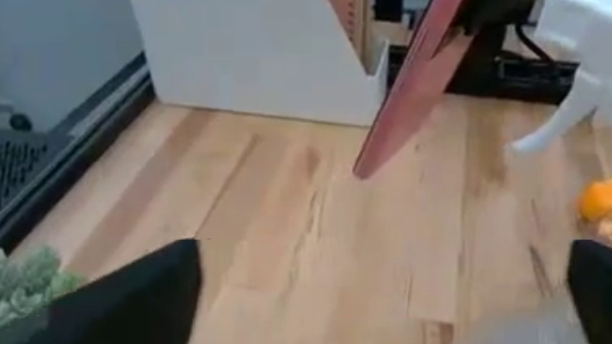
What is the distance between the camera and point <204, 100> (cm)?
59.2cm.
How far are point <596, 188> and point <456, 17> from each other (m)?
0.292m.
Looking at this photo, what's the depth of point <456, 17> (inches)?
8.6in.
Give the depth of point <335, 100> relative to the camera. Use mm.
550mm.
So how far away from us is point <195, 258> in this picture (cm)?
10.7cm.
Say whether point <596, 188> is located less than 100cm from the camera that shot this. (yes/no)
Yes.
